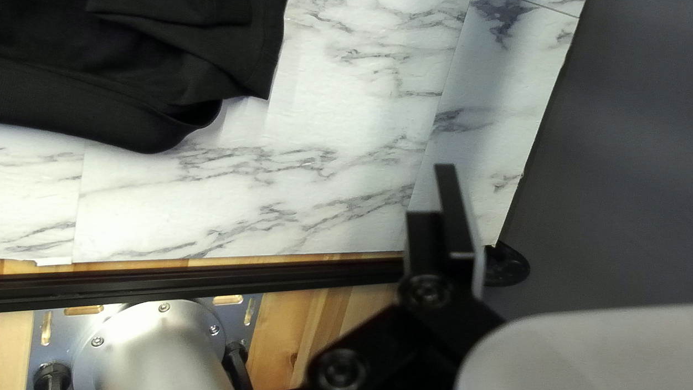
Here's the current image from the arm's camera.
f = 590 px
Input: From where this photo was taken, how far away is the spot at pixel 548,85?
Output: 62.8 cm
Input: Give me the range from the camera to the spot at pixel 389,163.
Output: 56.4 cm
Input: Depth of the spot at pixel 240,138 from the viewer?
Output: 47.7 cm
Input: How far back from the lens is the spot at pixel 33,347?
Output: 46.9 cm
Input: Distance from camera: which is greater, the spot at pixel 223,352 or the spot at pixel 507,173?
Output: the spot at pixel 507,173
